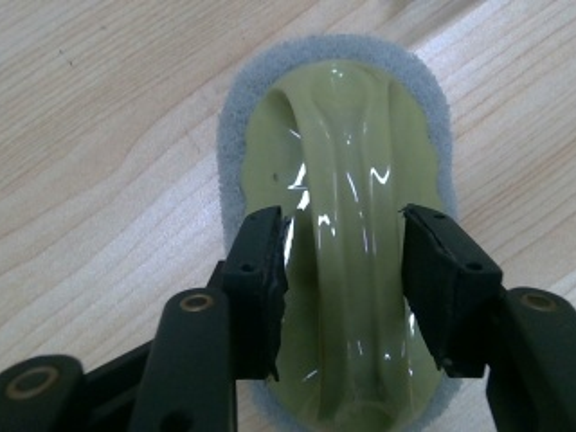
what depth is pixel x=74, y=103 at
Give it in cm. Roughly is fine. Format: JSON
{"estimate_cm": 16}
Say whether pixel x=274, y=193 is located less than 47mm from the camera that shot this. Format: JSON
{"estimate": false}
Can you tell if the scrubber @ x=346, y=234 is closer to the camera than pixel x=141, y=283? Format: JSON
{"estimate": true}
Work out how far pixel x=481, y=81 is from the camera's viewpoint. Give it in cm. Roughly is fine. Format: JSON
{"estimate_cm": 15}
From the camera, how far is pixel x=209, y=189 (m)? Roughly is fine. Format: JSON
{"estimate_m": 0.15}
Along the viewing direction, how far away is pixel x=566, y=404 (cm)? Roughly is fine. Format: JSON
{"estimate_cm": 5}
